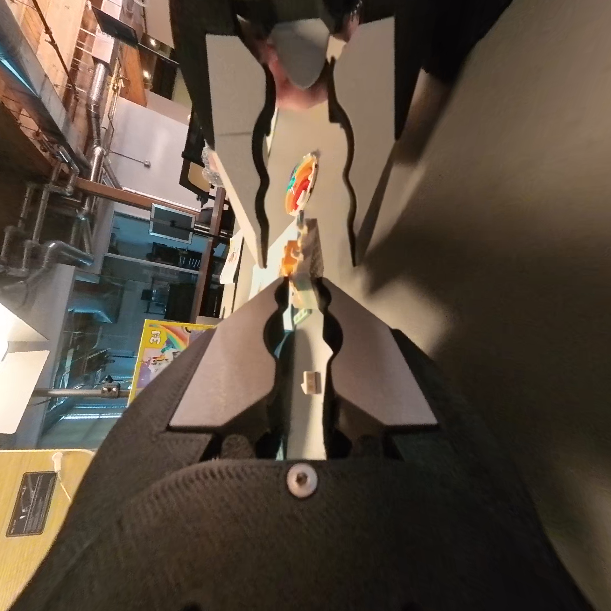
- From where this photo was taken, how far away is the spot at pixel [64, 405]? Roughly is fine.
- 471 cm.
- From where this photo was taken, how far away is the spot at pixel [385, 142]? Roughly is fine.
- 12 cm.
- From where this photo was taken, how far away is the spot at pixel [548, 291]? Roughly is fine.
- 8 cm.
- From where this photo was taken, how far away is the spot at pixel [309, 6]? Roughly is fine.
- 10 cm.
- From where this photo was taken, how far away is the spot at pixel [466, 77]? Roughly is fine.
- 12 cm.
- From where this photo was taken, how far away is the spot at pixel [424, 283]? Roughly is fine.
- 12 cm.
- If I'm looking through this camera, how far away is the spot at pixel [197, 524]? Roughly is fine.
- 4 cm.
